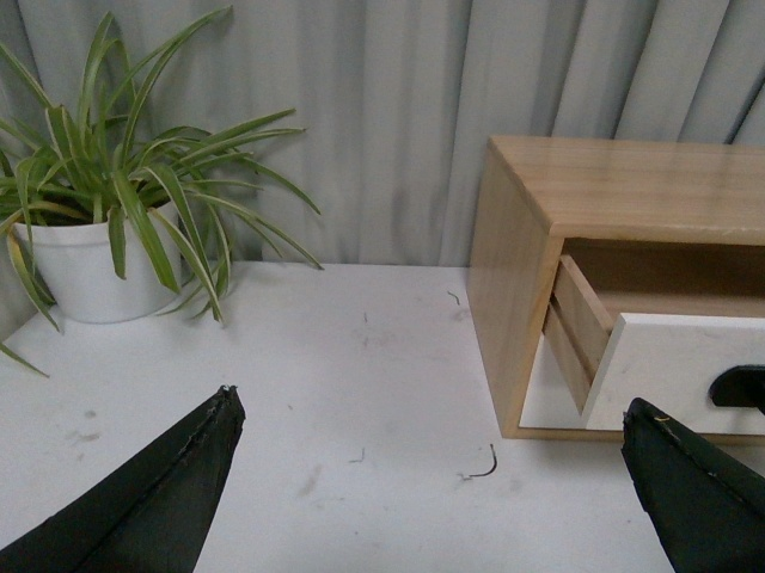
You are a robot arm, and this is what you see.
For the fingers to line up with the drawer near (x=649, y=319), the hand should shift one hundred twenty-eight millimetres to the right.
Measured from the camera, the drawer is two hundred forty-two millimetres away.
